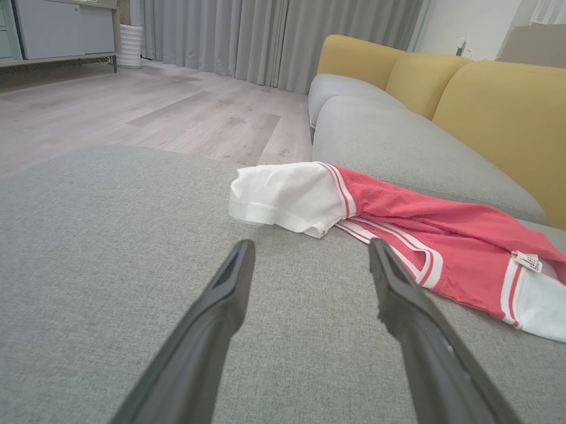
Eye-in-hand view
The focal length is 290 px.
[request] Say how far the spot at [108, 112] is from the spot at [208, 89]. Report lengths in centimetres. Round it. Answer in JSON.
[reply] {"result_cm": 120}
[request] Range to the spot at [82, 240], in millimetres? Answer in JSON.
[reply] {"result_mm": 253}
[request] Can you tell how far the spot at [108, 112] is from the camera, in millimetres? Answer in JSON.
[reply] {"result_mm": 1710}
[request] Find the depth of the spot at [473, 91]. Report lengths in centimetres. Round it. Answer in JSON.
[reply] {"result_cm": 119}
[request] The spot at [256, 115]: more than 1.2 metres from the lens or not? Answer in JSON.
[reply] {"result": true}
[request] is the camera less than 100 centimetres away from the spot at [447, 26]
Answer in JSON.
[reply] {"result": false}
